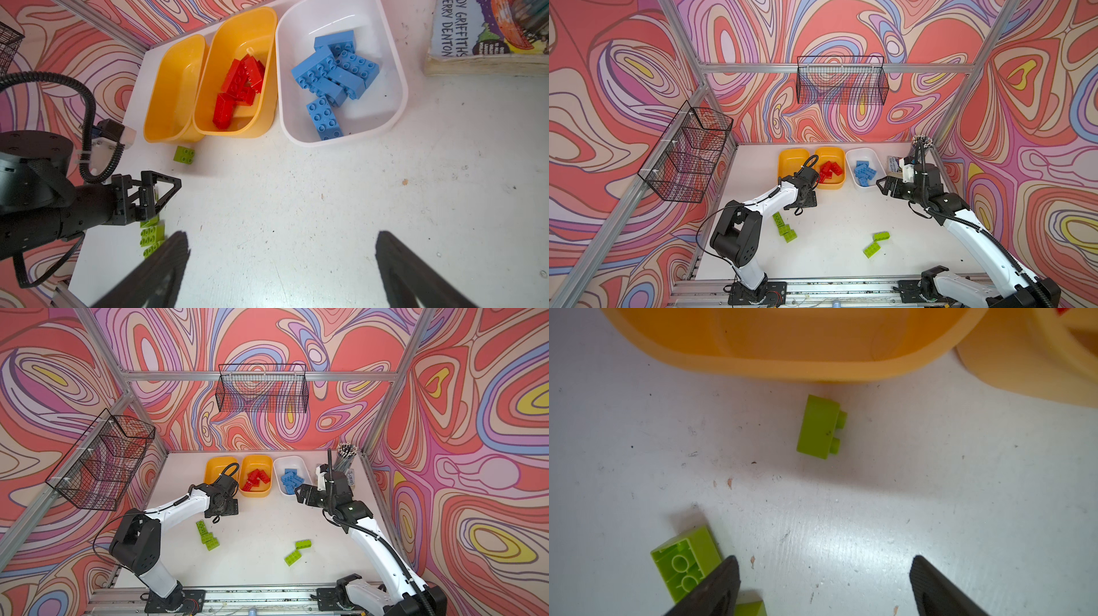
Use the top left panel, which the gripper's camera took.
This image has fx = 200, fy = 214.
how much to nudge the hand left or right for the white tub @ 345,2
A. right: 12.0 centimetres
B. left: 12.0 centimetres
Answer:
A.
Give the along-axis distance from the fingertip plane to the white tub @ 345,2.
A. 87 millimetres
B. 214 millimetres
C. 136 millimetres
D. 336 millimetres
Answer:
D.
